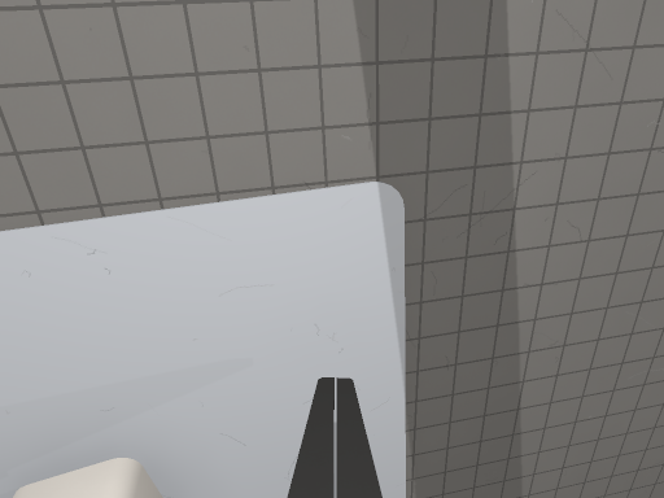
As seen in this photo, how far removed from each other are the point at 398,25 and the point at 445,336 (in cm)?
14.2

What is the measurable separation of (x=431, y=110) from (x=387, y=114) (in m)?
0.018

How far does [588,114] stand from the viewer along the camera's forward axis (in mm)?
174

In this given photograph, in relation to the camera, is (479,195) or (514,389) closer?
(479,195)

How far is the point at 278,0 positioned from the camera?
0.137m

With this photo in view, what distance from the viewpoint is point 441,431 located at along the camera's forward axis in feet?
0.785

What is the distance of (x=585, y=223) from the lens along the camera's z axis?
197mm

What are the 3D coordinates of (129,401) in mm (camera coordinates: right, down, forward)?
(-92, 69, 190)

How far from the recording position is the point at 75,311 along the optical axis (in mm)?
167

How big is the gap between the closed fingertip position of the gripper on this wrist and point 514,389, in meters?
0.127

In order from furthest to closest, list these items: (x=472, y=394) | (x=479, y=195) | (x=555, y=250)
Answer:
(x=472, y=394) > (x=555, y=250) > (x=479, y=195)

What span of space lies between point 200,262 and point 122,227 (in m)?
0.031

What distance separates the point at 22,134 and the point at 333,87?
0.106 meters

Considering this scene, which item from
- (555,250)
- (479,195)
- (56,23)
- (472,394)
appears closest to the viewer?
(56,23)

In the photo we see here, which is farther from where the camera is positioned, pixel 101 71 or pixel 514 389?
pixel 514 389

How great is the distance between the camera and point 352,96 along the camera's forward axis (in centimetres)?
15.3

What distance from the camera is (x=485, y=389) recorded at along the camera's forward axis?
0.232 meters

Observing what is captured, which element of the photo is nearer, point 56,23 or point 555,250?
point 56,23

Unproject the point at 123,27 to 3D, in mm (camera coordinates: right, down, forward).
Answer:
(-66, -70, 132)

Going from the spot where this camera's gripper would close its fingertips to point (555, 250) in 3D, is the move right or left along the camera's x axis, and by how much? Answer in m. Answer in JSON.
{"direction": "right", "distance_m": 0.106}

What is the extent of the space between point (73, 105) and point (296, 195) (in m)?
0.081

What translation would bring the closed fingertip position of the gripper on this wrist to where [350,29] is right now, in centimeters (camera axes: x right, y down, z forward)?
(0.5, -12.8, -2.1)

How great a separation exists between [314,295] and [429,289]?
5.5 cm

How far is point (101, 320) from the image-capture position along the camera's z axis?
0.171 meters

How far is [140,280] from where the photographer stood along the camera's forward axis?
0.167 m

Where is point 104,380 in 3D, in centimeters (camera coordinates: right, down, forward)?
(-10.0, 5.8, 18.3)

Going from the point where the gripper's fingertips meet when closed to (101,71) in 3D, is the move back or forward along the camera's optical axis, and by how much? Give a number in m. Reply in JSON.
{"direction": "back", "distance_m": 0.030}
